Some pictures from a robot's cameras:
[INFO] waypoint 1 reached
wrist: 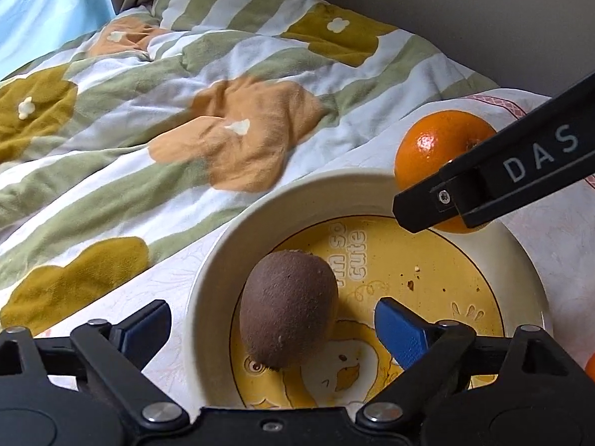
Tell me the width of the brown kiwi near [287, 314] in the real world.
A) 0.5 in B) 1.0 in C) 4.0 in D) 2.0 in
D
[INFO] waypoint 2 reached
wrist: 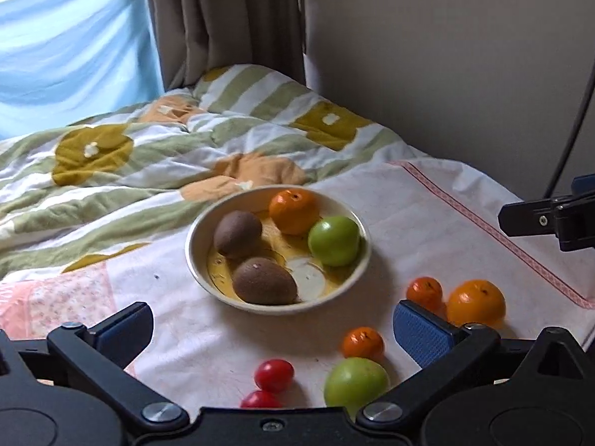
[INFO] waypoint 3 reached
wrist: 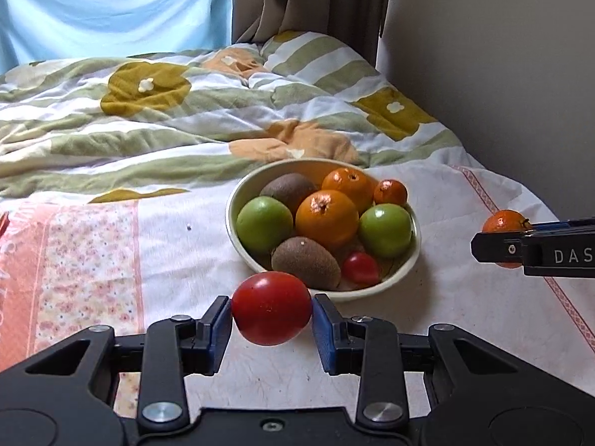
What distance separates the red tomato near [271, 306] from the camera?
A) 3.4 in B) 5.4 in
B
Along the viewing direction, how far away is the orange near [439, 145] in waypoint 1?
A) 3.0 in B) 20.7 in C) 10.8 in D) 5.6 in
D
